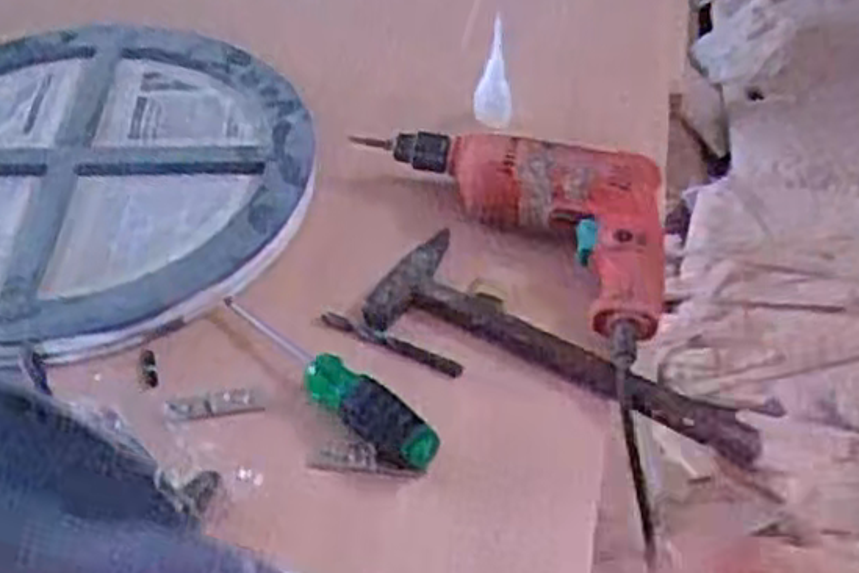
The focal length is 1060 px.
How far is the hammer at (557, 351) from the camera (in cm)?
75.5
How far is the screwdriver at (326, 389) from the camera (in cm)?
72.9
